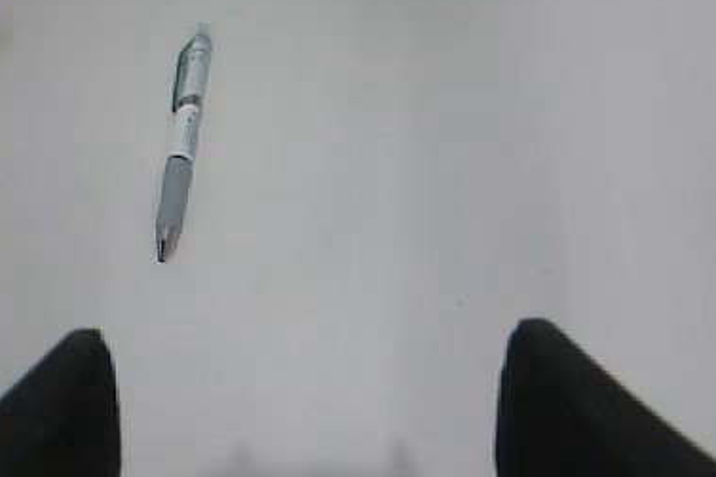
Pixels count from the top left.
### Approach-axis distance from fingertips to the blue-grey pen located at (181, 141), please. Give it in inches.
12.0 inches ahead.

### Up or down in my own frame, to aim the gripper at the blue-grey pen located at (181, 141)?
It's down in the gripper's frame.

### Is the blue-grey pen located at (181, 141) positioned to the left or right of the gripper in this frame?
It's left for the blue-grey pen located at (181, 141).

